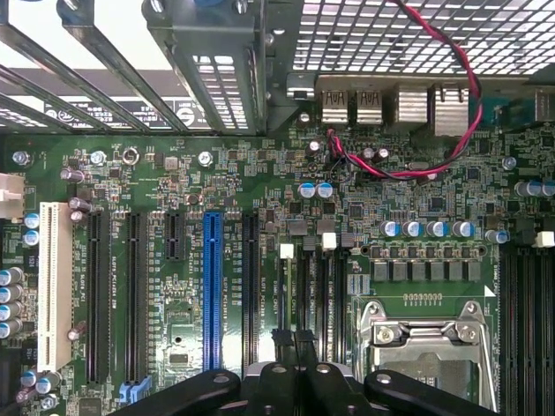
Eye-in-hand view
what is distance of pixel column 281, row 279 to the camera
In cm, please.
I'd estimate 19.4 cm.

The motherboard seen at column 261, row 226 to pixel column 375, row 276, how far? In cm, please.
Close to 6.9 cm.

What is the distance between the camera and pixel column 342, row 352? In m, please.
0.193 m.

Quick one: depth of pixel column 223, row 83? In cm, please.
Somewhere near 12.1 cm.

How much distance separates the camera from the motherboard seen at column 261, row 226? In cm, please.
Close to 19.5 cm.

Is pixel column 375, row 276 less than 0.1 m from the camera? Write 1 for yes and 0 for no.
0

